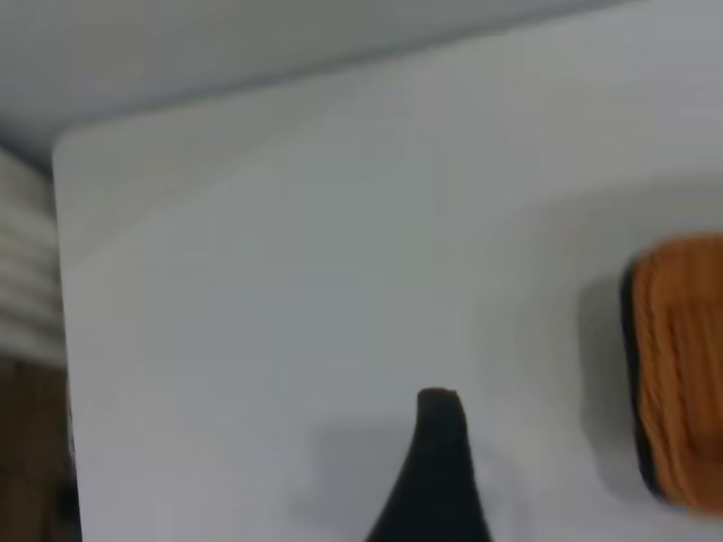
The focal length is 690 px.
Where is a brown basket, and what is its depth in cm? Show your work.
Pixel: (684, 385)
Opposite edges: (671, 239), (671, 503)
Size in the image = 503 - 239 = 264 px
Actual size ≈ 19.7 cm
Depth = focal length * actual size / size in the image = 690 * 19.7 / 264 = 51.5 cm
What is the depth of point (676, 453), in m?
0.47
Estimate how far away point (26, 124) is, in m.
0.71
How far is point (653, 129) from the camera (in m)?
0.66
